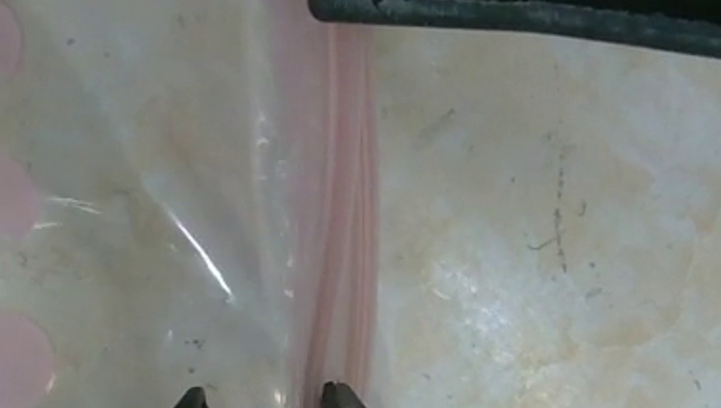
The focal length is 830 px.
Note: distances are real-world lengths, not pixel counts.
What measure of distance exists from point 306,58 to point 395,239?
0.054 m

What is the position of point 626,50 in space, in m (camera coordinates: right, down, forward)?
(0.075, -0.043, 0.250)

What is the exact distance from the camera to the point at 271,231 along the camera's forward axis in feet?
0.708

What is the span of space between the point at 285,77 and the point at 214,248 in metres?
0.049

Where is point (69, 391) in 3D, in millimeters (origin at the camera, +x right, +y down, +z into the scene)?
(-73, 47, 197)

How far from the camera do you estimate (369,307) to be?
8.70 inches

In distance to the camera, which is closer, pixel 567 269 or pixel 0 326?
pixel 0 326

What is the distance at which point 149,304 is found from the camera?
205mm

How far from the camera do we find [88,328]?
200 mm

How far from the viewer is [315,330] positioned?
216 mm

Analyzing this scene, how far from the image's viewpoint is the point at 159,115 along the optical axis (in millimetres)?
211

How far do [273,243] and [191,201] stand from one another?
0.079 ft

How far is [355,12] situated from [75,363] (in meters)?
0.134

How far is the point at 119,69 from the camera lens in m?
0.209

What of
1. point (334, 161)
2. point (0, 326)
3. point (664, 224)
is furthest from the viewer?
point (664, 224)

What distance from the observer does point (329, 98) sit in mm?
224

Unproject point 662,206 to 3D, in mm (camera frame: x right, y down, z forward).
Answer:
(86, 2, 248)

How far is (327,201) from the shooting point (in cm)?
22.1

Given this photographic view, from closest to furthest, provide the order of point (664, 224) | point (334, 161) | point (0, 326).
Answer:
point (0, 326)
point (334, 161)
point (664, 224)

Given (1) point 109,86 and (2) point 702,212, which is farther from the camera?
(2) point 702,212

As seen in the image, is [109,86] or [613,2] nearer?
[613,2]

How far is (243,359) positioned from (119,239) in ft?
0.146
